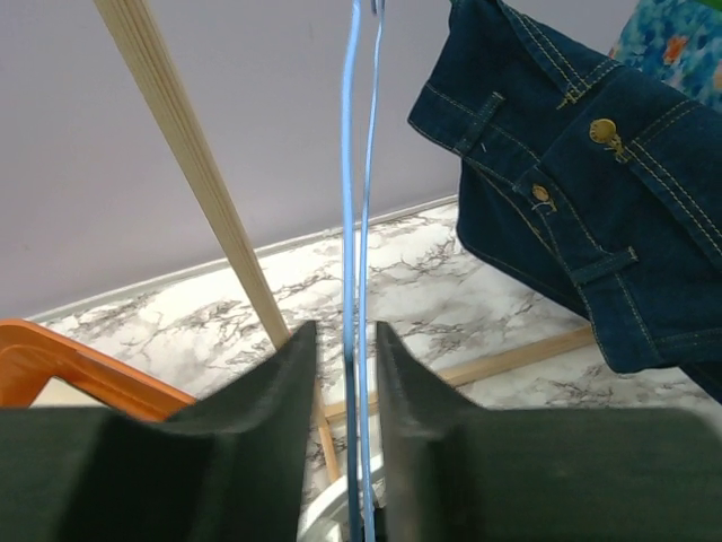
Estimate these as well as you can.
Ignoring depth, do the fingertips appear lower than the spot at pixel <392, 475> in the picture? No.
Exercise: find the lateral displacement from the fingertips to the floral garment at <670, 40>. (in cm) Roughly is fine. It comes to 29 cm to the right.
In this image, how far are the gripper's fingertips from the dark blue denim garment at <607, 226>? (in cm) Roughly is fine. 28 cm in a straight line.
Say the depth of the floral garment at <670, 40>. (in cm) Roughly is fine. It's 40 cm away.
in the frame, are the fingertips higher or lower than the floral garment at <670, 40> In the frame, the fingertips appear lower than the floral garment at <670, 40>.
